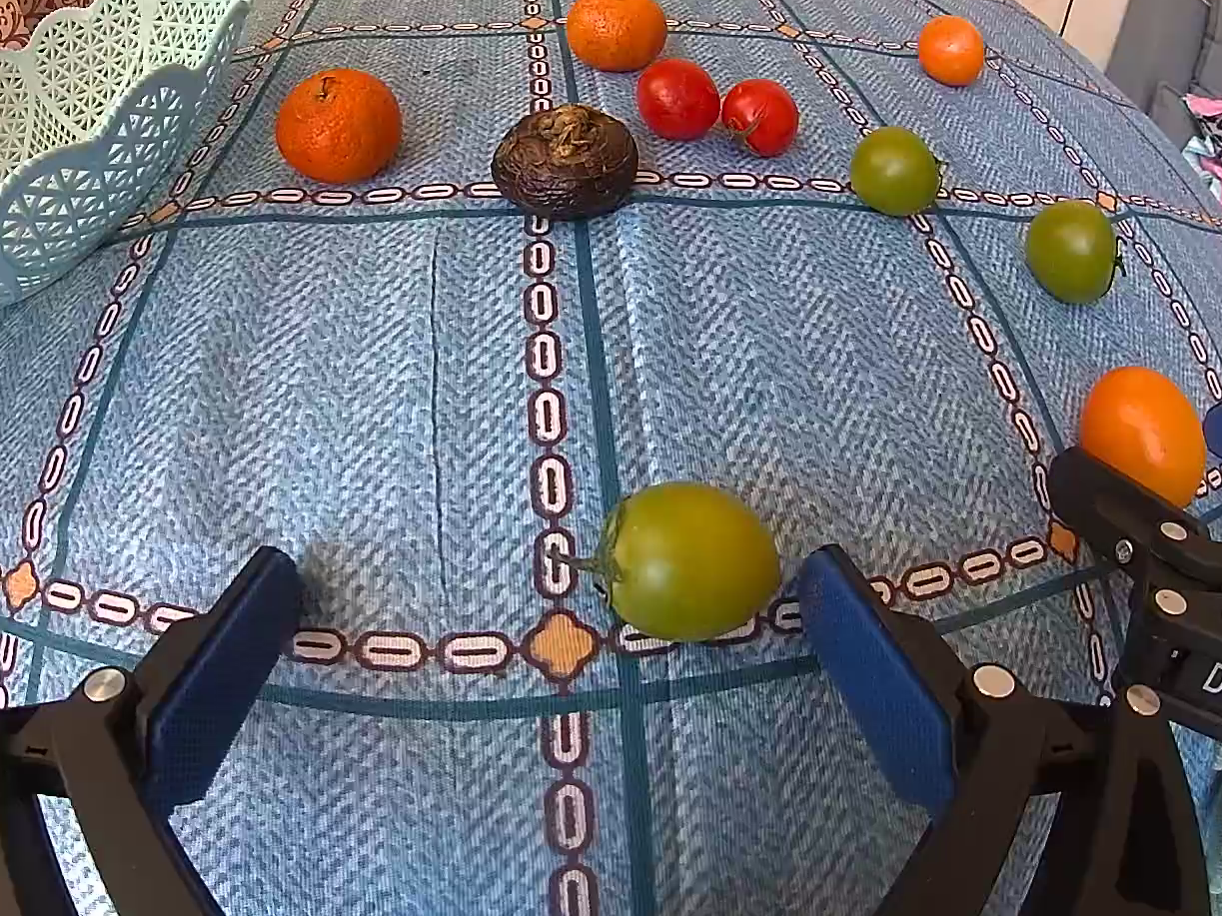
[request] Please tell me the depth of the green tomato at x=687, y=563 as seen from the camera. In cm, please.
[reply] The camera is 9.1 cm from the green tomato at x=687, y=563.
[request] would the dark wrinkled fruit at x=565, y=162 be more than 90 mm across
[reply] nope
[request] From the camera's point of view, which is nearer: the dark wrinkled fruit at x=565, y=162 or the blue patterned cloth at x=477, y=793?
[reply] The blue patterned cloth is the nearer one.
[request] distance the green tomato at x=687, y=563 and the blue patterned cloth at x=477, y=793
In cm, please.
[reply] Straight line: 5.5 cm.
